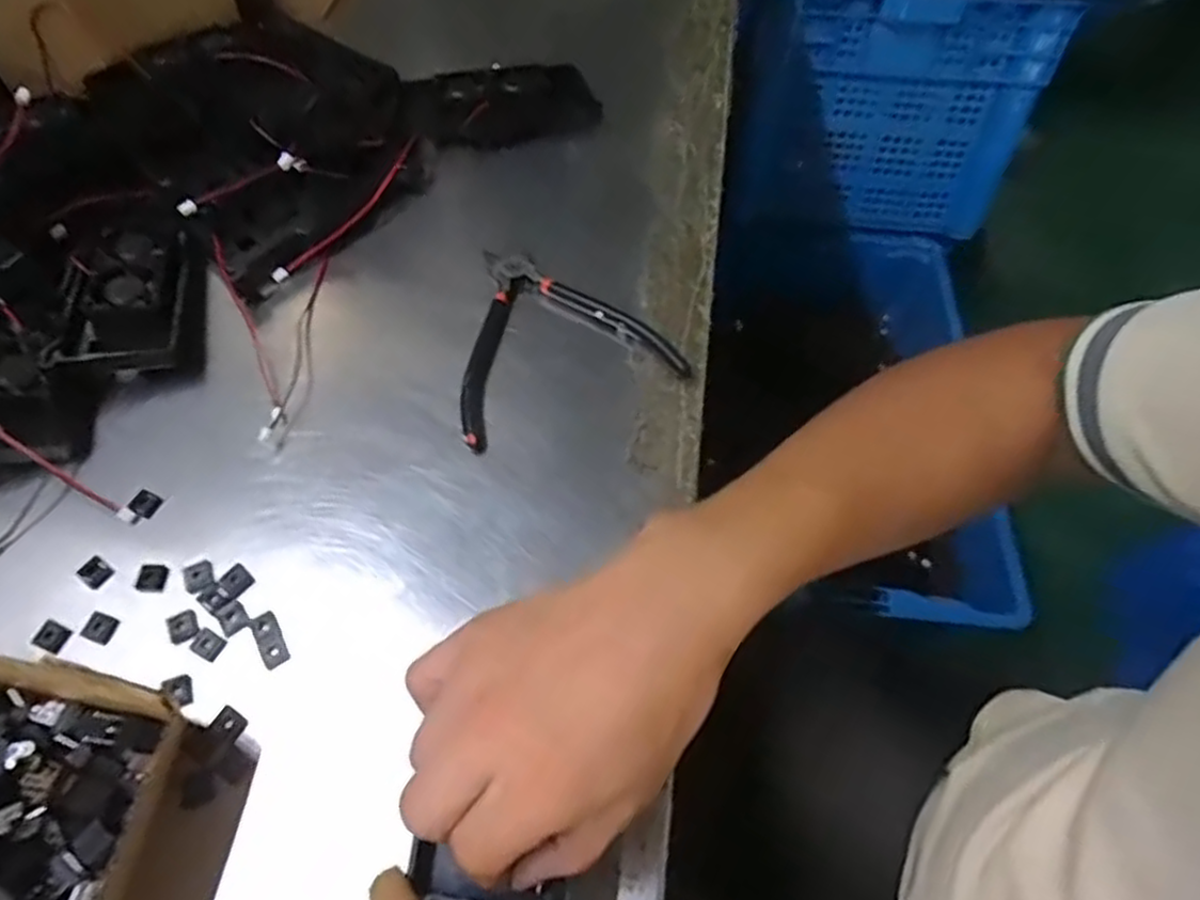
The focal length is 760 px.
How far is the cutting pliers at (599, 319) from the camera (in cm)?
44.4
